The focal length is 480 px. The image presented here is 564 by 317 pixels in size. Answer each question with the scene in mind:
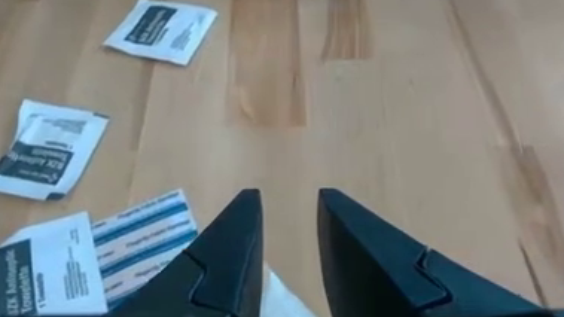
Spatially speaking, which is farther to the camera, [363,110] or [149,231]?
[363,110]

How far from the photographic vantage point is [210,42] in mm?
289

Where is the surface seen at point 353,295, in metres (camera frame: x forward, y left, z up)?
(0.086, -0.012, -0.024)

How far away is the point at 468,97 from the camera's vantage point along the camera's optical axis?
26.3 cm

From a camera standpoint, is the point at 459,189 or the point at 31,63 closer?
the point at 459,189

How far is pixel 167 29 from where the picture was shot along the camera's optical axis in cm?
29.5

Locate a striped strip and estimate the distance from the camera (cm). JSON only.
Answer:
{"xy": [142, 232], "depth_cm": 21.6}

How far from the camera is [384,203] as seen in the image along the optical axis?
8.88 inches

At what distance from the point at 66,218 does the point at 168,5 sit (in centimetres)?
15.8

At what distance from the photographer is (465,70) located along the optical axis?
0.899 feet

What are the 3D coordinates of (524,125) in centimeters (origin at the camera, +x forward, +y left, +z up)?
(25.1, -12.2, 1.7)

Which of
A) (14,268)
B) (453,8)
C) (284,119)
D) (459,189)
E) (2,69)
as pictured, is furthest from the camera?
(453,8)

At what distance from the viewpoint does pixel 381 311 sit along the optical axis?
74 mm

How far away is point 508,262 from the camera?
209 mm

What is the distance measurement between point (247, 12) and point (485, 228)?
0.19 meters

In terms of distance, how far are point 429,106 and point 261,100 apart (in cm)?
8.9

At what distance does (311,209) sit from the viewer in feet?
0.73

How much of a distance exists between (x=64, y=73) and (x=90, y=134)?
5.3 cm
